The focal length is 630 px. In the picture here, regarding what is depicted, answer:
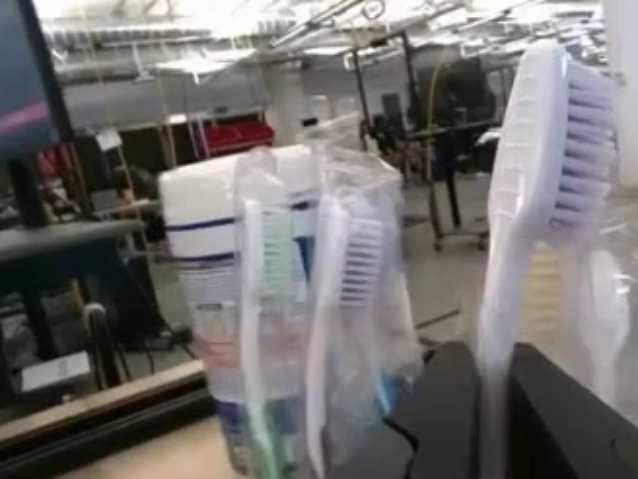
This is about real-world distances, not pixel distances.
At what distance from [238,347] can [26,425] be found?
0.326 metres

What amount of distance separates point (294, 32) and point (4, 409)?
148.13 inches

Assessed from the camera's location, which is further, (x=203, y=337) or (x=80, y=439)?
(x=80, y=439)

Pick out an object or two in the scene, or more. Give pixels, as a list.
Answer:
- white toothbrush (555, 123)

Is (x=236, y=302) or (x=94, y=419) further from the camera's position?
(x=94, y=419)

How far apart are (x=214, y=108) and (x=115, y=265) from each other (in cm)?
471.6

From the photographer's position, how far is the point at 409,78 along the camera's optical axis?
5.618 m

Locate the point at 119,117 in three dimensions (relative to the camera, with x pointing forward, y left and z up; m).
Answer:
(5.522, 1.582, 0.985)

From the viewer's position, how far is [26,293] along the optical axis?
0.975 m

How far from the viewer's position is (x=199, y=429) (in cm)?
55.0

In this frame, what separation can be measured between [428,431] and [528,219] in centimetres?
3.9

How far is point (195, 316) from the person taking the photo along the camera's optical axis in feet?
1.338

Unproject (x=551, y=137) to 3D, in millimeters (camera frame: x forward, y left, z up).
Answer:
(93, -36, 16)

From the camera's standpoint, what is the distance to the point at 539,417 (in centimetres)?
7.2

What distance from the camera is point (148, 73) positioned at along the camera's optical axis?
5.519 meters

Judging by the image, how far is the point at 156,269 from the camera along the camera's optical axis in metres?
4.073

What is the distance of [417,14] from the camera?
221.10 inches

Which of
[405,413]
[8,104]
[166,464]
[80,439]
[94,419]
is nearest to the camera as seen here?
[405,413]
